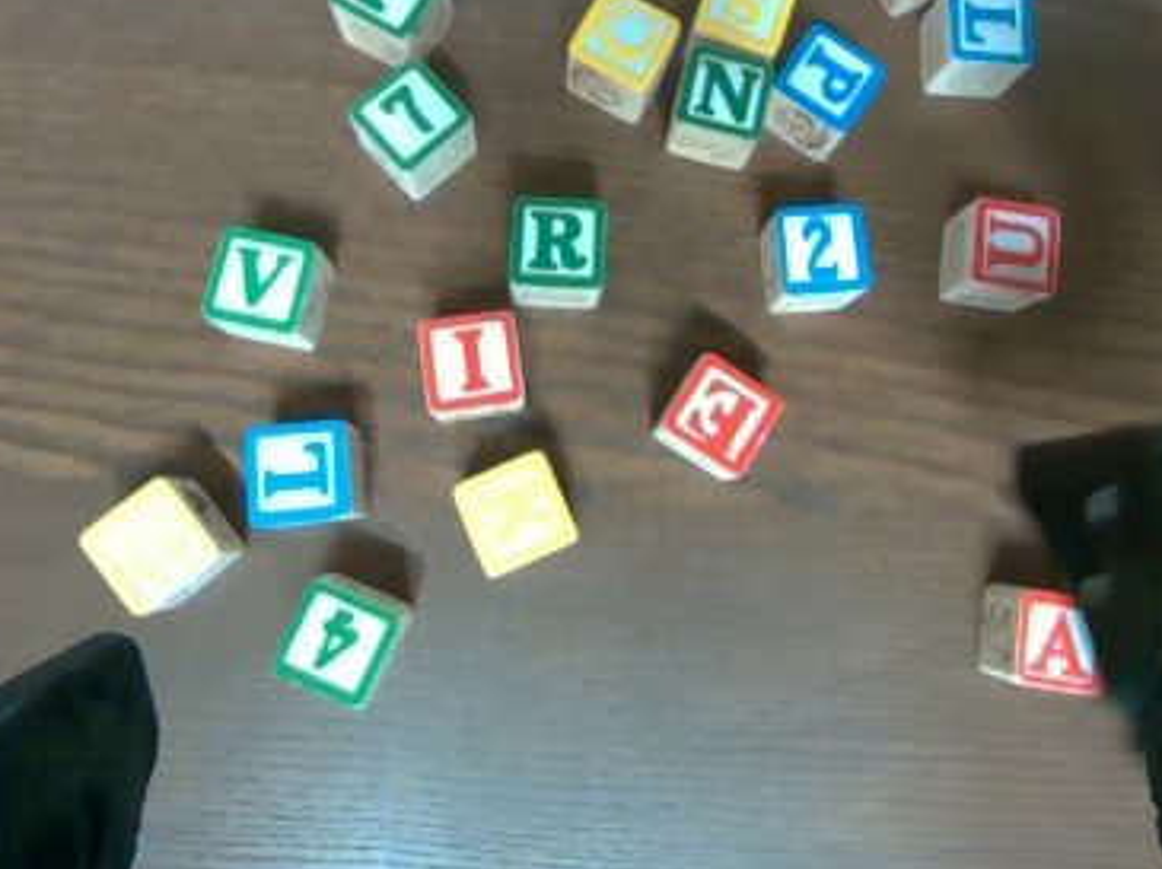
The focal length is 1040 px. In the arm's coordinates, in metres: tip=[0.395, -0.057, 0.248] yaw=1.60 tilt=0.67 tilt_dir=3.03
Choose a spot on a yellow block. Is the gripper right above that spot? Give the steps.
Yellow block: at (510, 501)
Going straight down, the gripper lands at: (548, 591)
Gap right in the picture: about -0.013 m
Gap up in the picture: about 0.028 m
Picture right, in the arm's axes = (cos(yaw), sin(yaw)) = (cos(1.60), sin(1.60)) = (-0.029, 1.000)
Picture up, in the arm's axes = (-sin(yaw), cos(yaw)) = (-1.000, -0.029)
Move = gap right * picture right + gap up * picture up = -0.013 * (-0.029, 1.000) + 0.028 * (-1.000, -0.029) = (-0.028, -0.014) m
Goal = tip + move = (0.395, -0.057) + (-0.028, -0.014) = (0.367, -0.071) m
Length of the move = sqrt((-0.028)^2 + (-0.014)^2) = 0.031 m
Lined up (within 0.02 m)? 0.031 >= 0.02, so no
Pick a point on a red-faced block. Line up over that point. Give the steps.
Red-faced block: at (721, 412)
Going straight down, the gripper lands at: (548, 591)
Gap right in the picture: about 0.052 m
Gap up in the picture: about 0.058 m
Picture right, in the arm's axes = (cos(yaw), sin(yaw)) = (cos(1.60), sin(1.60)) = (-0.029, 1.000)
Picture up, in the arm's axes = (-sin(yaw), cos(yaw)) = (-1.000, -0.029)
Move = gap right * picture right + gap up * picture up = 0.052 * (-0.029, 1.000) + 0.058 * (-1.000, -0.029) = (-0.060, 0.050) m
Goal = tip + move = (0.395, -0.057) + (-0.060, 0.050) = (0.335, -0.007) m
Length of the move = sqrt((-0.060)^2 + 0.050^2) = 0.078 m
Lined up to begin with (within 0.02 m)? 0.078 >= 0.02, so no
